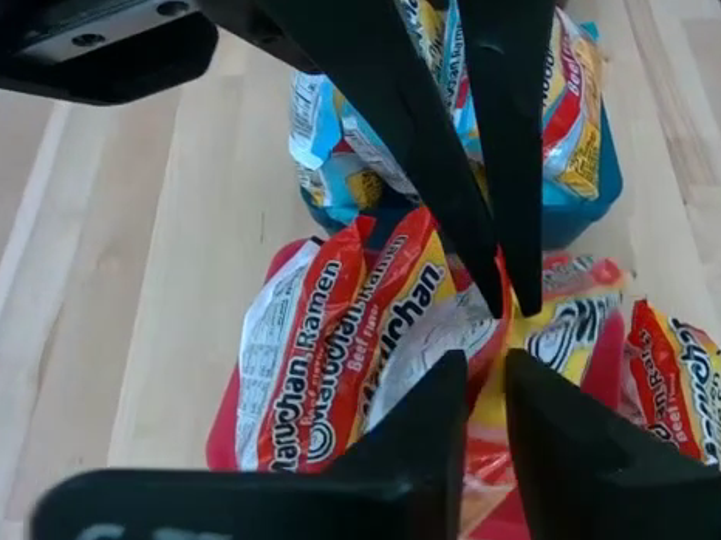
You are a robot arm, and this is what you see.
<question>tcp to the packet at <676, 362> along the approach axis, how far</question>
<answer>Close to 10.5 cm.</answer>
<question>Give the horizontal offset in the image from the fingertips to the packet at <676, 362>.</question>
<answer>Looks like 9.9 cm right.</answer>
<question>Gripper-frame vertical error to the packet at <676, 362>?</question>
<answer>Move 5.8 cm down.</answer>
